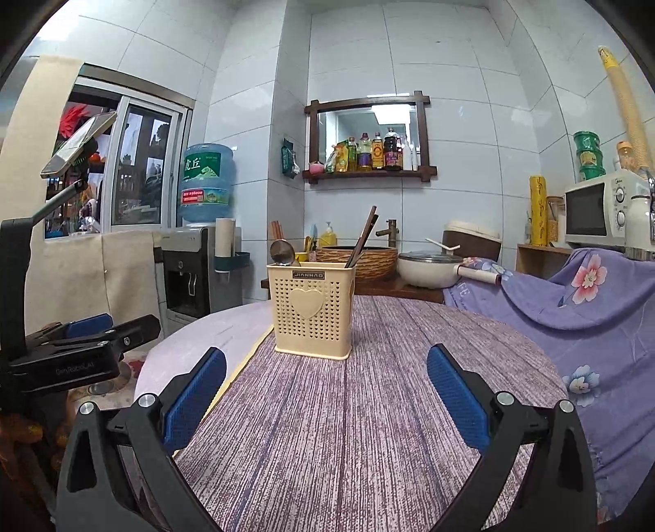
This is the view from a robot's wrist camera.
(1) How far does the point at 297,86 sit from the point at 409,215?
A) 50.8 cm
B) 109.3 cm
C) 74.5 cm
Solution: B)
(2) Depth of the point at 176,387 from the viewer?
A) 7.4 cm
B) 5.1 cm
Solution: A)
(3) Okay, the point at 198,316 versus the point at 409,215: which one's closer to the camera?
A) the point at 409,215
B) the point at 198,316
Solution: B)
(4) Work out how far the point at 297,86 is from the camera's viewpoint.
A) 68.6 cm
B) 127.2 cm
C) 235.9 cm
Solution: B)
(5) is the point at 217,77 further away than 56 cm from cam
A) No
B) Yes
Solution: B)
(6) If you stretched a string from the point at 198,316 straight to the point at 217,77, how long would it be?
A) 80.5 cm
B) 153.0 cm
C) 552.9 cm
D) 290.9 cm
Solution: B)
